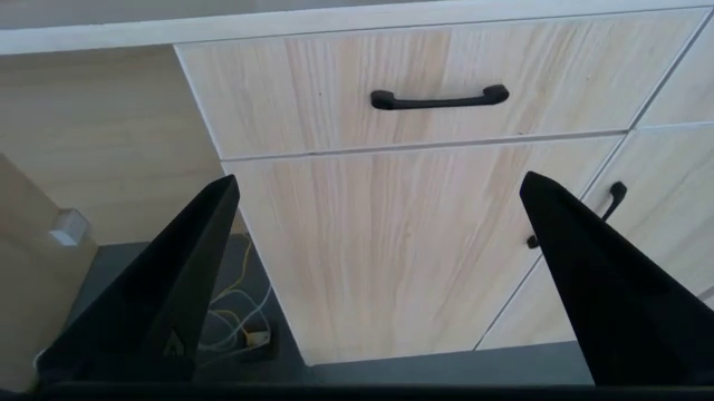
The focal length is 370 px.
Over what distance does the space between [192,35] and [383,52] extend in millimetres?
139

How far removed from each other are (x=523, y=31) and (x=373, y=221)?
0.940ft

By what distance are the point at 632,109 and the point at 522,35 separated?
7.54 inches

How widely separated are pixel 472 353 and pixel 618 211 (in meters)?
0.634

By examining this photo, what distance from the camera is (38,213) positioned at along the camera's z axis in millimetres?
1069

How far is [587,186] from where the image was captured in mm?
501

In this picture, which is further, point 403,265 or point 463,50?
point 403,265

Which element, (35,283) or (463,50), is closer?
(463,50)

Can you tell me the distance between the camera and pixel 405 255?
603mm

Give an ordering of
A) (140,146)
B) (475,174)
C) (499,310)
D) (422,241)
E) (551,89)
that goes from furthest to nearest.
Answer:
(140,146), (499,310), (422,241), (475,174), (551,89)

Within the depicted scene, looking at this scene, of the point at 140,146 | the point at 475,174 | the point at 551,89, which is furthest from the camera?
the point at 140,146

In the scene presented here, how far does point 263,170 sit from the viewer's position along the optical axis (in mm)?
379

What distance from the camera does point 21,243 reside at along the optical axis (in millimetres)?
1012

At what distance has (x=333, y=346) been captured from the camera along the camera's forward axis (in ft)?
3.005

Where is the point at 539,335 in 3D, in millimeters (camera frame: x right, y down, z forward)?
(509, 369, 1003)

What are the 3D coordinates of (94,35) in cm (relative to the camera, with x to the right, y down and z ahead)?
(-18.1, -11.7, 25.1)

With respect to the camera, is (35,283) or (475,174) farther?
(35,283)

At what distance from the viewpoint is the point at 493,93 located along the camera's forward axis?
0.324 m

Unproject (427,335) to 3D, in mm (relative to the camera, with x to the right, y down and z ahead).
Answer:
(187, 343, 935)

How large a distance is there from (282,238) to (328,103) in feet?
0.808

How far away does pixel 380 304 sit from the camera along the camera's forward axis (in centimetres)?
75.2

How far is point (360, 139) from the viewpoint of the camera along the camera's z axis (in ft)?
1.177

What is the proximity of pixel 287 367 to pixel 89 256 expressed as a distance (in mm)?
811
